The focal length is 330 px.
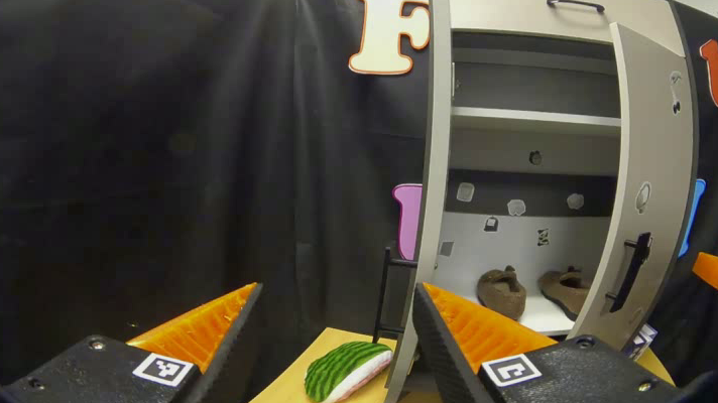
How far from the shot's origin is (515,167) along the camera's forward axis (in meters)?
0.700

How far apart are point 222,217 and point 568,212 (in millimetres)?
792

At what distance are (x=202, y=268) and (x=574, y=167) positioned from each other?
85.1cm

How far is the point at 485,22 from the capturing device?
0.413 metres

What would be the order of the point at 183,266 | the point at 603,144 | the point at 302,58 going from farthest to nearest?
the point at 302,58, the point at 603,144, the point at 183,266

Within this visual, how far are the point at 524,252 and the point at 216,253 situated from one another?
2.341 ft

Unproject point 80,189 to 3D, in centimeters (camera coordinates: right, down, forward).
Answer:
(-35.6, 0.4, 30.3)

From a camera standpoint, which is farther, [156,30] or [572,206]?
[572,206]

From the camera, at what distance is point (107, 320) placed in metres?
0.343

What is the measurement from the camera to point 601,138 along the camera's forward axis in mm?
619

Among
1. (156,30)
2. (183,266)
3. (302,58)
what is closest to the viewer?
(156,30)

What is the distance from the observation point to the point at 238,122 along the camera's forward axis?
2.010 feet

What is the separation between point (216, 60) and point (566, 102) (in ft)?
2.617

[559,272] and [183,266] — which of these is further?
[559,272]

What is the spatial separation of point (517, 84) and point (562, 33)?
279mm

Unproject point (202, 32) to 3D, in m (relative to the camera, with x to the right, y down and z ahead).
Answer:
(-0.289, -0.340, 0.461)

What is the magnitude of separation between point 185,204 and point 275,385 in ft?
2.298

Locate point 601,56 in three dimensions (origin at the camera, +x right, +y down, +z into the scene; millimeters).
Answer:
(469, -277, 422)

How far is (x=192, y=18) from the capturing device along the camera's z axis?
42.7cm

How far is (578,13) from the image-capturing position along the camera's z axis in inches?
14.18

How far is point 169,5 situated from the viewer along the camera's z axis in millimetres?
369

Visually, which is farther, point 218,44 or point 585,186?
point 585,186

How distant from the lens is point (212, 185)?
1.832 ft
